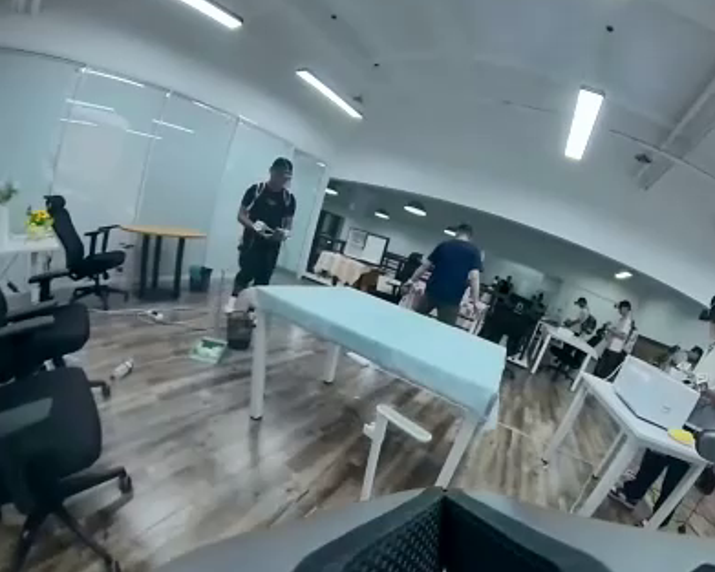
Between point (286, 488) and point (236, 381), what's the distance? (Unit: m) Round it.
1.0

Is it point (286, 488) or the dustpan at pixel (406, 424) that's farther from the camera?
point (286, 488)

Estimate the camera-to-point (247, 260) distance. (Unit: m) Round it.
2.8

